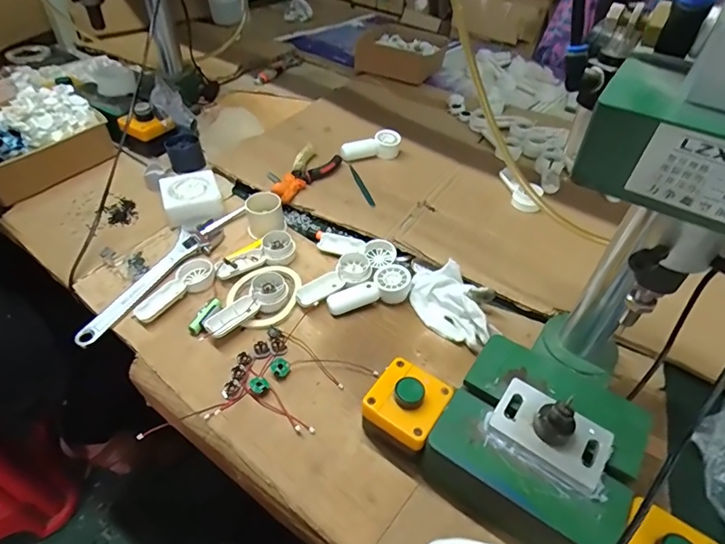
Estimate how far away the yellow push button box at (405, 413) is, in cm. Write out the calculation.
Edges: (373, 384), (436, 422)
Actual size across the view ≈ 7.3 cm
Size in the image = sqrt((436 - 373)^2 + (422 - 384)^2) = 74 px
Focal length ≈ 450 px
Depth = focal length * actual size / size in the image = 450 * 7.3 / 74 = 44.4 cm
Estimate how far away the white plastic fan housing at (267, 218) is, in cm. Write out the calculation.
Edges: (255, 192), (263, 236)
Actual size across the view ≈ 6.5 cm
Size in the image = sqrt((263 - 255)^2 + (236 - 192)^2) = 45 px
Depth = focal length * actual size / size in the image = 450 * 6.5 / 45 = 65.0 cm
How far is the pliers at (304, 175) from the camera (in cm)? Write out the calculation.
Edges: (286, 204), (336, 155)
Actual size across the view ≈ 11.5 cm
Size in the image = sqrt((336 - 286)^2 + (204 - 155)^2) = 70 px
Depth = focal length * actual size / size in the image = 450 * 11.5 / 70 = 73.9 cm
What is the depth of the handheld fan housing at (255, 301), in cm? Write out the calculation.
Edges: (203, 323), (289, 287)
Actual size across the view ≈ 11.6 cm
Size in the image = sqrt((289 - 203)^2 + (323 - 287)^2) = 93 px
Depth = focal length * actual size / size in the image = 450 * 11.6 / 93 = 56.1 cm
